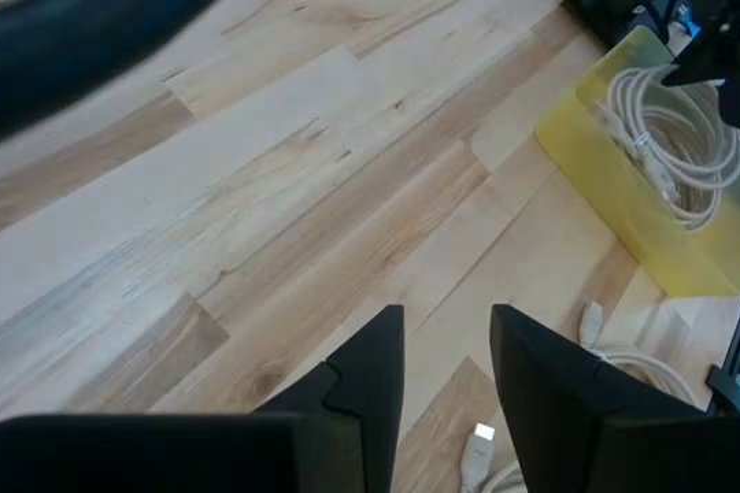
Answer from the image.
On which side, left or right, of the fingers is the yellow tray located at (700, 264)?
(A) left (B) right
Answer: B
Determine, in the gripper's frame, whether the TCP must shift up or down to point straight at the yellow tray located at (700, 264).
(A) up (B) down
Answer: B
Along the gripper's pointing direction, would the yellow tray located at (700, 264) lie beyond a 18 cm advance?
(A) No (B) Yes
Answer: B
